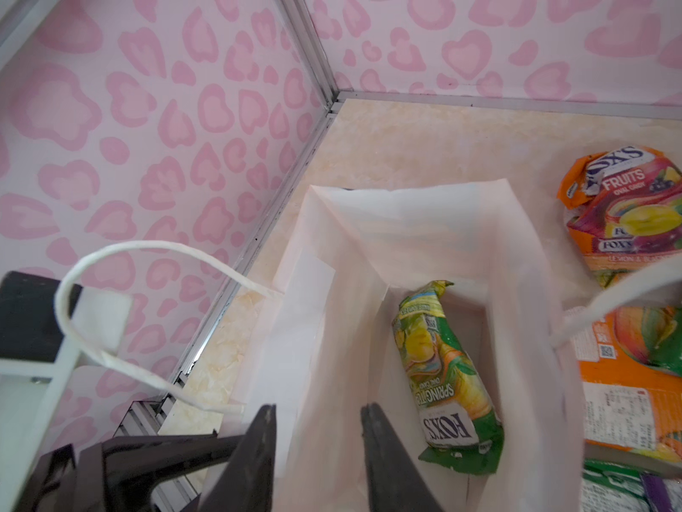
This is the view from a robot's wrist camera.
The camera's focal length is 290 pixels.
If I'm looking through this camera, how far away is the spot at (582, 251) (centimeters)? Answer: 34.5 cm
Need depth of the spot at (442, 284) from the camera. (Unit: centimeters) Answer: 28.7 cm
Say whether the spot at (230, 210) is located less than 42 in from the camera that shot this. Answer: yes
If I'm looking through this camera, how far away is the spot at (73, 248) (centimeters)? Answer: 37.2 cm
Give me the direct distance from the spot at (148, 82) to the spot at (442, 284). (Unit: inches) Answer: 18.2 in
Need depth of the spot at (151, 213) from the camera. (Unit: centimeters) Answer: 44.3 cm
